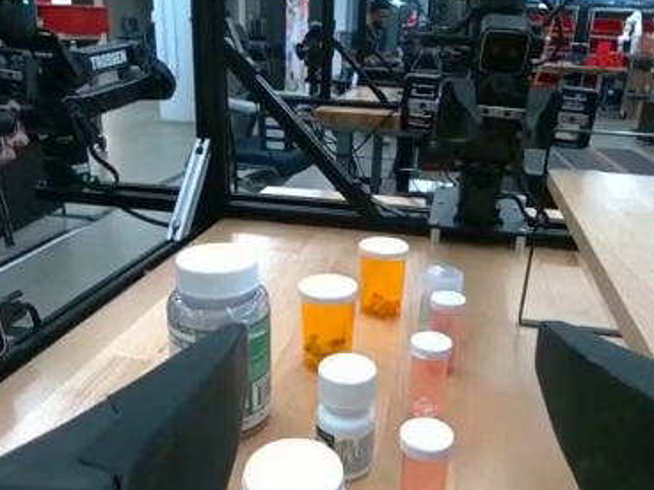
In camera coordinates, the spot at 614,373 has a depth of 0.082 m.
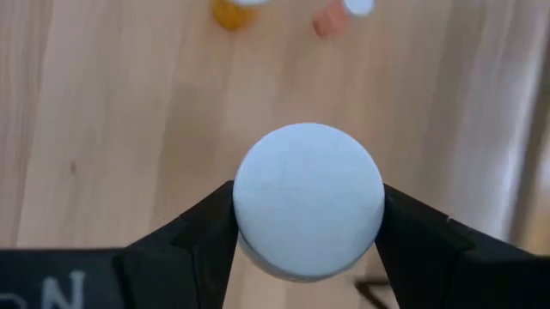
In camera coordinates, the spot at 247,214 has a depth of 0.083 m.
